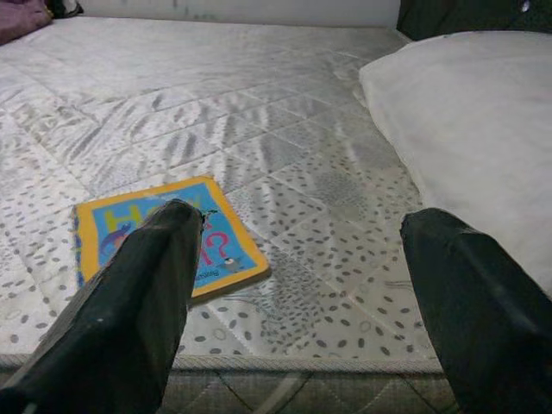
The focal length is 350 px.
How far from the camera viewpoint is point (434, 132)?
0.44 meters

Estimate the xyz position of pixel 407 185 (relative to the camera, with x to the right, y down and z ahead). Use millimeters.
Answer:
(186, -25, 504)

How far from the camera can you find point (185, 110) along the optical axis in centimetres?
66.5

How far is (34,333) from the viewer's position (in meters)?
0.29

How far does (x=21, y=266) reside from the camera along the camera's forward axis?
0.35 m

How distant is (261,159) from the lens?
534 mm

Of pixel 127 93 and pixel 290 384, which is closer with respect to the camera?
pixel 290 384

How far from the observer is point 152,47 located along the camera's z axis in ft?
3.33

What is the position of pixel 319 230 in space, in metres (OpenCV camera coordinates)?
(0.049, 0.033, 0.410)

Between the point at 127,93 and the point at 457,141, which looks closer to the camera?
the point at 457,141

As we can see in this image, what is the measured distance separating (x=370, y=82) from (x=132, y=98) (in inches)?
18.56

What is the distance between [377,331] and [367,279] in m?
0.06

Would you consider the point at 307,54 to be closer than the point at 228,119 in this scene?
No

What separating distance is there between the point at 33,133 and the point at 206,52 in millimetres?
569

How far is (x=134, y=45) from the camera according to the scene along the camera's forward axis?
1.02 metres

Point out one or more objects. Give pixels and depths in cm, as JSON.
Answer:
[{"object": "book", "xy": [228, 250], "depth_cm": 37.0}]

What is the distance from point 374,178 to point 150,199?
310 millimetres

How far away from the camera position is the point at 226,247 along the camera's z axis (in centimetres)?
37.3
